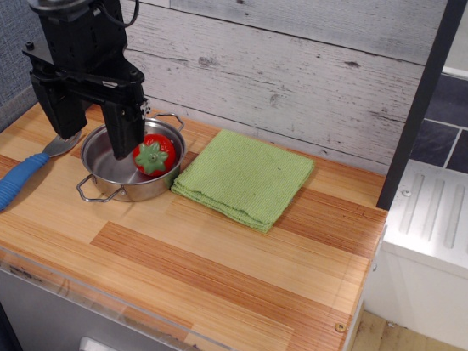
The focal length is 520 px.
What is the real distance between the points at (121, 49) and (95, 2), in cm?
3.8
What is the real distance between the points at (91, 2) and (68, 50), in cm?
3.3
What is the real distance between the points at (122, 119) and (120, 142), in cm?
1.9
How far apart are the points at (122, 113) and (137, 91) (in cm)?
1.8
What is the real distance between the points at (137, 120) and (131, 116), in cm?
2.3
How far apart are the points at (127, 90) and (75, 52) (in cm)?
3.9
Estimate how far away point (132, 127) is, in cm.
36.2
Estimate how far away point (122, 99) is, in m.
0.33
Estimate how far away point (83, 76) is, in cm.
33.1
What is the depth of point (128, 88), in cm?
33.1
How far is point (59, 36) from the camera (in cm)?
31.8
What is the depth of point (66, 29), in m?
0.31
